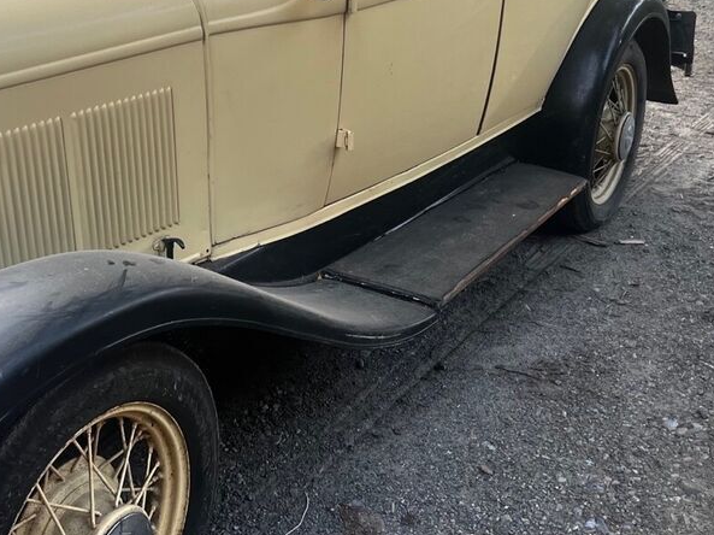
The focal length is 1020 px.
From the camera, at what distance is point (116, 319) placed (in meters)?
1.99

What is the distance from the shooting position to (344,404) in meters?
3.44

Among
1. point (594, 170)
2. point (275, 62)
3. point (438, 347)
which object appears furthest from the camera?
point (594, 170)

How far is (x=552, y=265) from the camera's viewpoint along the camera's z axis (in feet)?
14.6

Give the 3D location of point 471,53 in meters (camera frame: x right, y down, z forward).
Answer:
(0.40, -0.76, 3.61)

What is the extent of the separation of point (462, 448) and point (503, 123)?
1433mm

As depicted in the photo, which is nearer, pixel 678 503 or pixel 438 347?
pixel 678 503

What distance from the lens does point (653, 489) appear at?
3.14 metres

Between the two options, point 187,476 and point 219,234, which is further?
point 219,234

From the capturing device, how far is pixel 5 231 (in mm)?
2406

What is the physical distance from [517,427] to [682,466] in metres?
0.49

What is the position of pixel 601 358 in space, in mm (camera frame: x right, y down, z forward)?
(866, 320, 3790)

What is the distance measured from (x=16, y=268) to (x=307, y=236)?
1329 millimetres

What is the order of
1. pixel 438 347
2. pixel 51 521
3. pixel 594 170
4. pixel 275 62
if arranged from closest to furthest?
pixel 51 521 < pixel 275 62 < pixel 438 347 < pixel 594 170

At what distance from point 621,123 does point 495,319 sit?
1234 mm

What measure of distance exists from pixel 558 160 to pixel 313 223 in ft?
4.79

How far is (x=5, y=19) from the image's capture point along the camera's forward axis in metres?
2.33

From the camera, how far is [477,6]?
353cm

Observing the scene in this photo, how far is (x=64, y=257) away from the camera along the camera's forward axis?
2113mm

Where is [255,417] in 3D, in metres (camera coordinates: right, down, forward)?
(-0.33, 0.48, 3.31)

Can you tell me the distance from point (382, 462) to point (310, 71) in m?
1.20

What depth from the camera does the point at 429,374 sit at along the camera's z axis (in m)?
3.64
